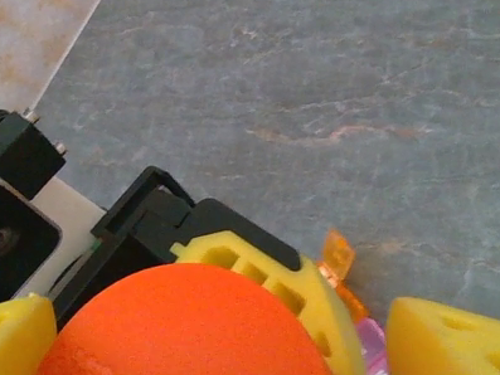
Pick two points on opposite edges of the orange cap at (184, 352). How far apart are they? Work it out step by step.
Real size ≈ 4.3 cm
Endpoints: (49, 352), (318, 352)
Apparent size = 318 − 49 = 269 px
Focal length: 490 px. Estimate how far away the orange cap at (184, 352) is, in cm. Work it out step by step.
Distance = focal length × real size / apparent size = 490 × 4.3 / 269 = 7.8 cm
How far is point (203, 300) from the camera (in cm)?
7.9
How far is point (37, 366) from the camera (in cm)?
8.2
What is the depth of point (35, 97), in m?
0.747
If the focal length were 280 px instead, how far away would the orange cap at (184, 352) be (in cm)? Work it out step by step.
Distance = focal length × real size / apparent size = 280 × 4.3 / 269 = 4.5 cm
